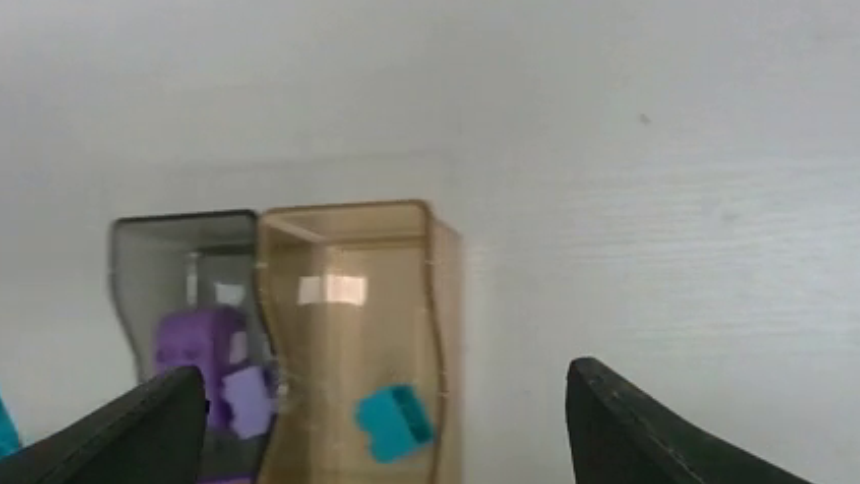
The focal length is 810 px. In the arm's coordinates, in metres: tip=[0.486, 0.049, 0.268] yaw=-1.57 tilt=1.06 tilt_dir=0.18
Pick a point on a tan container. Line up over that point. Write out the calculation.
Tan container: pixel (360, 279)
Spot straight below the gripper: (562, 394)
Gap right in the picture: about -0.099 m
Gap up in the picture: about 0.059 m
Picture right, in the arm's axes = (cos(yaw), sin(yaw)) = (cos(-1.57), sin(-1.57)) = (0.001, -1.000)
Picture up, in the arm's axes = (-sin(yaw), cos(yaw)) = (1.000, 0.001)
Move = gap right * picture right + gap up * picture up = -0.099 * (0.001, -1.000) + 0.059 * (1.000, 0.001) = (0.059, 0.099) m
New position = tip + move = (0.486, 0.049) + (0.059, 0.099) = (0.545, 0.148) m
Length of the move = sqrt(0.059^2 + 0.099^2) = 0.115 m
Lined up before moving (within 0.02 m)? 0.115 >= 0.02, so no
